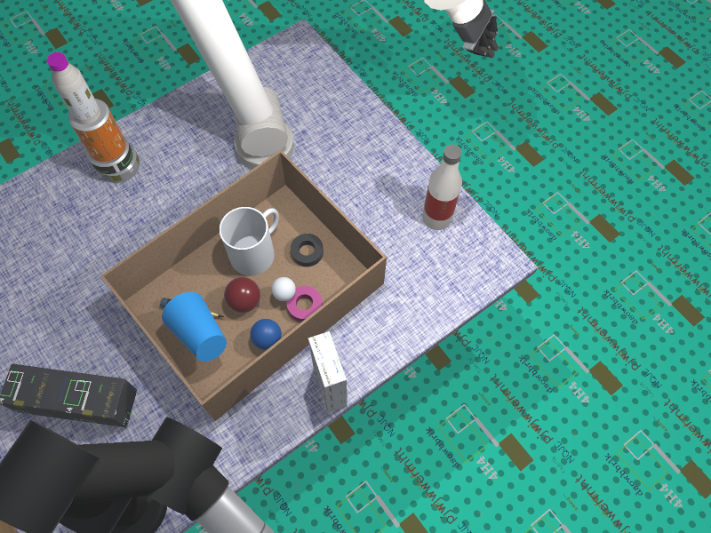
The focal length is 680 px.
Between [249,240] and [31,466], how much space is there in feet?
2.180

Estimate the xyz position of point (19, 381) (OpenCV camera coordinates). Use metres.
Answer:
(-0.567, 0.194, 1.142)

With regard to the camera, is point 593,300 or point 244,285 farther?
point 593,300

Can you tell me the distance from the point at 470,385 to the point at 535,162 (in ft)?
2.653

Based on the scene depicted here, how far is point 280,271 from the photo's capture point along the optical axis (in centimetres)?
130.9

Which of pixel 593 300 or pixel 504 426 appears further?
pixel 593 300

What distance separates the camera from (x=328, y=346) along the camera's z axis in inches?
42.01

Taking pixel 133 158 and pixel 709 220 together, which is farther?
pixel 709 220

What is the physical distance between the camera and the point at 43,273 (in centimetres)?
130.7

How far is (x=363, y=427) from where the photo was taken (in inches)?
74.75

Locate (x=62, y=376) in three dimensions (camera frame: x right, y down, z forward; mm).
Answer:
(-496, 186, 1146)

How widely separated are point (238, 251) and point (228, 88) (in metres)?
0.289

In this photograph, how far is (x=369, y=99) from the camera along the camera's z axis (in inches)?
58.47

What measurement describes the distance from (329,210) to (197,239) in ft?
0.860

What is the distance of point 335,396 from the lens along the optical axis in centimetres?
111.5

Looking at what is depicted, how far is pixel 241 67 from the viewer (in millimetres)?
1157

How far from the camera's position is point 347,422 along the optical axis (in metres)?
1.905

